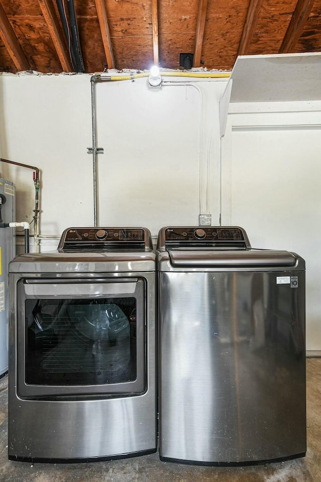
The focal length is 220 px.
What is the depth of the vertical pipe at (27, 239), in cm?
183.7
